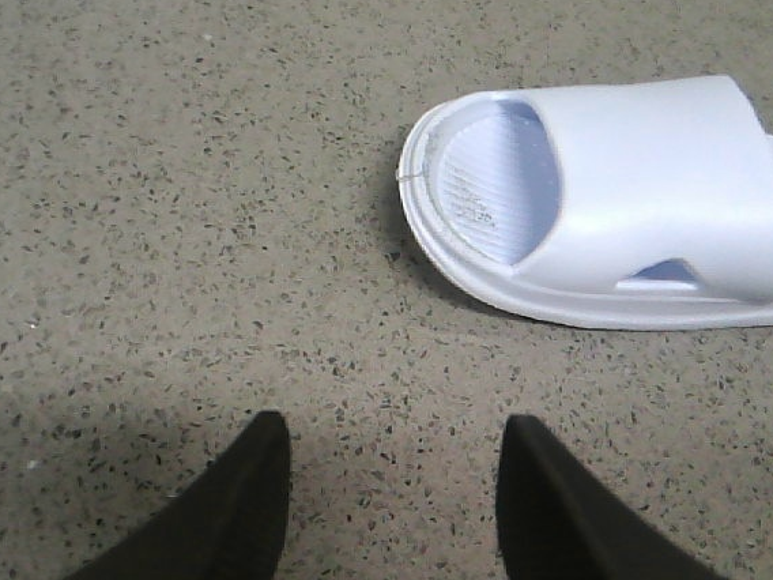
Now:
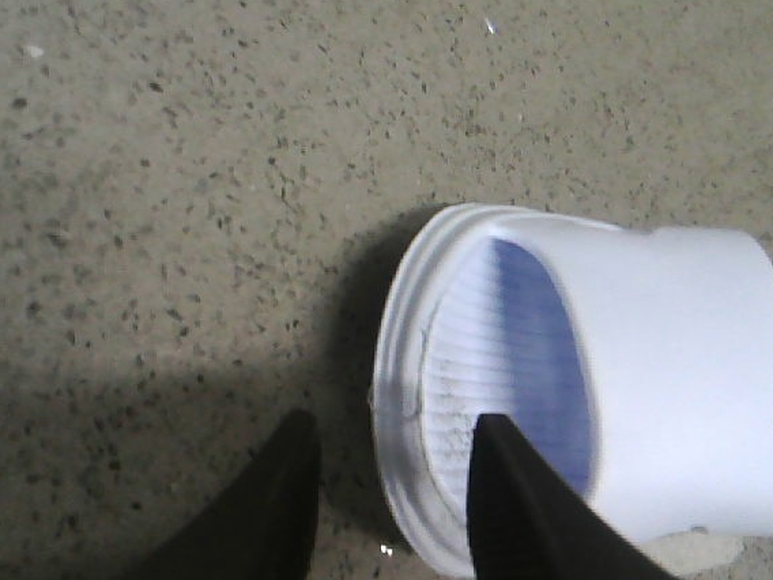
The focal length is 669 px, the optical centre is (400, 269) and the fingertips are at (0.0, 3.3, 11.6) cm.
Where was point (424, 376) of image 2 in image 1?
[436, 166]
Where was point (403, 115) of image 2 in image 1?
[442, 58]
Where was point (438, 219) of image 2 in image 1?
[458, 98]
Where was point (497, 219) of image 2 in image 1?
[502, 92]
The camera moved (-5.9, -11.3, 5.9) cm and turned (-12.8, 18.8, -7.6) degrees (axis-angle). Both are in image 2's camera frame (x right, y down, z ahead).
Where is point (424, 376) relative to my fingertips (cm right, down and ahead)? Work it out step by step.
Match in image 1: (436, 166)
Lens distortion: small
Corrected for the turn = (436, 166) rotated by (12.8, -18.8, 7.6) degrees = (232, -12)
Disparity in y = -12 - 376 = -388 px
Pixels from centre = -12 - 269 = -281 px
Depth = (focal length * move down - pixels from centre * move ahead) / disparity = (669 * (-11.3) - (-281) * 5.9) / (-388) = (-7559.7 - (-1657.9)) / (-388) = -5901.8 / (-388) = 15.2 cm
Right of the camera = (x - centre x) * depth / focal length = (424 - 400) * 15.2 / 669 = 0.5 cm
Down from the camera = (y - centre y) * depth / focal length = (376 - 269) * 15.2 / 669 = 2.4 cm
Offset = (right, down, depth) - fingertips = (0.5, 2.4, 15.2) - (0.0, 3.3, 11.6) = (0.5, -0.9, 3.6) cm
If I closed now, would that point be between the fingertips? no
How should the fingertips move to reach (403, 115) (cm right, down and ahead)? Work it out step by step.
Match in image 1: (442, 58)
Lens distortion: small
Corrected for the turn = (442, 58) rotated by (12.8, -18.8, 7.6) degrees = (253, -139)
Disparity in y = -139 - 115 = -254 px
Pixels from centre = -139 - 269 = -408 px
Depth = (focal length * move down - pixels from centre * move ahead) / disparity = (669 * (-11.3) - (-408) * 5.9) / (-254) = (-7559.7 - (-2407.2)) / (-254) = -5152.5 / (-254) = 20.3 cm
Right of the camera = (x - centre x) * depth / focal length = (403 - 400) * 20.3 / 669 = 0.1 cm
Down from the camera = (y - centre y) * depth / focal length = (115 - 269) * 20.3 / 669 = -4.7 cm
Offset = (right, down, depth) - fingertips = (0.1, -4.7, 20.3) - (0.0, 3.3, 11.6) = (0.1, -8.0, 8.7) cm
If I closed now, would that point be between the fingertips? no
